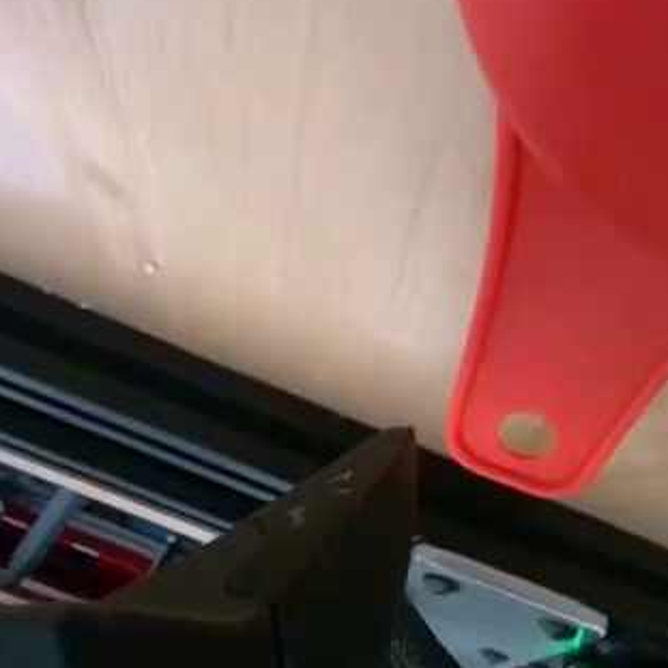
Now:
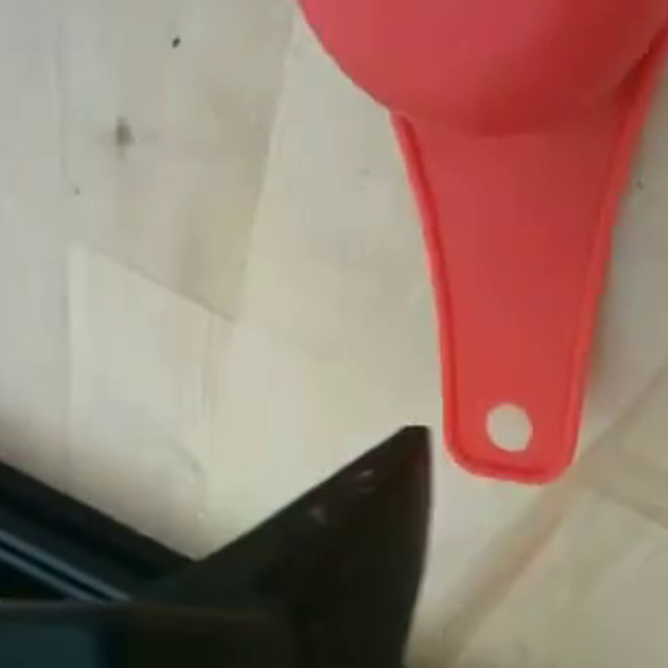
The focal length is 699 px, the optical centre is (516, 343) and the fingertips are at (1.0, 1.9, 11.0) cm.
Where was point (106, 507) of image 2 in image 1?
[3, 262]
